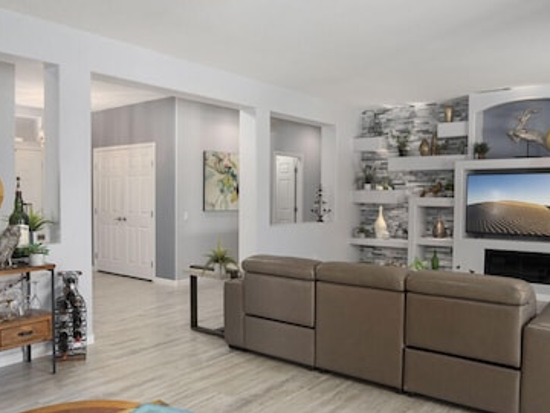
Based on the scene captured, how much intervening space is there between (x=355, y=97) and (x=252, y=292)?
4195 mm

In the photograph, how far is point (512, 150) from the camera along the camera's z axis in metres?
6.91

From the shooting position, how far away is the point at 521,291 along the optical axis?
9.93ft

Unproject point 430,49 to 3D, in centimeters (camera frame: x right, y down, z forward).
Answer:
(144, -146, 484)

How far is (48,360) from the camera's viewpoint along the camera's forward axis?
13.1 feet

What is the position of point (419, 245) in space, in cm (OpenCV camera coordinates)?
(208, 56, 761)

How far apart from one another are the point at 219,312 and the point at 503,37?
3.79 m

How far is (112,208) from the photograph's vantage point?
26.1 ft

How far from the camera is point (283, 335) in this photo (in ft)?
12.9

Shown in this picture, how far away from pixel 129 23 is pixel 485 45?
313 cm

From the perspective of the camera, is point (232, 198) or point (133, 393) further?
point (232, 198)

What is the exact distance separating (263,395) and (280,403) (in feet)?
0.51

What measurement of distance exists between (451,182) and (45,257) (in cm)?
579

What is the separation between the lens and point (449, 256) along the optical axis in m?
7.54

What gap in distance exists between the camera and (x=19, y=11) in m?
3.66

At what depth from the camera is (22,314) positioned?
143 inches

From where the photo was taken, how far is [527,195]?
6.67 metres

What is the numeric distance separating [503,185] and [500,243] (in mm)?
754

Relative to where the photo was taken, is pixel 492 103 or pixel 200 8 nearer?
pixel 200 8

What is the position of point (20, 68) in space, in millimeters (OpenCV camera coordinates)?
(-2638, -1433, 5168)

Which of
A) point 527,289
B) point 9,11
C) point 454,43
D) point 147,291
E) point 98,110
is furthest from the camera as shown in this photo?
point 98,110

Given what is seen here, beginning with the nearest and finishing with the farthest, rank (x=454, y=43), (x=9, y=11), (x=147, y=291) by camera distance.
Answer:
(x=9, y=11)
(x=454, y=43)
(x=147, y=291)

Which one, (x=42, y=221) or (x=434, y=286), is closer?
(x=434, y=286)
